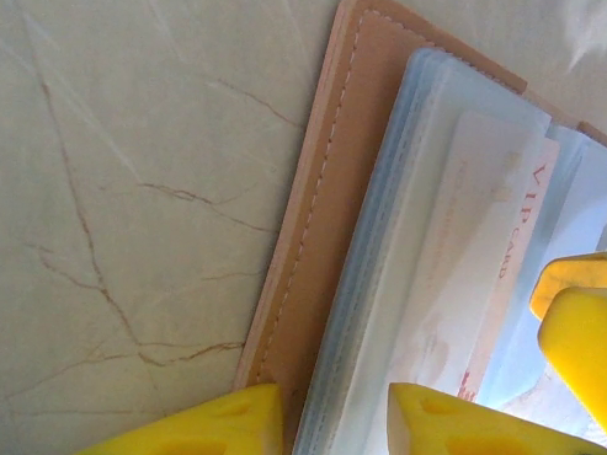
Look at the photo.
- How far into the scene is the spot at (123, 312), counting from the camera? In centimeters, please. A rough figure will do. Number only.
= 7
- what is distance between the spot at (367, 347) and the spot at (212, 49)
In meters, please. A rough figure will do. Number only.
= 0.06
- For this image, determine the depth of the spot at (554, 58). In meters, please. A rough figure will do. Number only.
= 0.13
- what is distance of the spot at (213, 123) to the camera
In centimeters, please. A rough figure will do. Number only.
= 7
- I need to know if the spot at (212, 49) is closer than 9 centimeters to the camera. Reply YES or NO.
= YES
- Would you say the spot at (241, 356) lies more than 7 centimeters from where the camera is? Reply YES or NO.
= YES
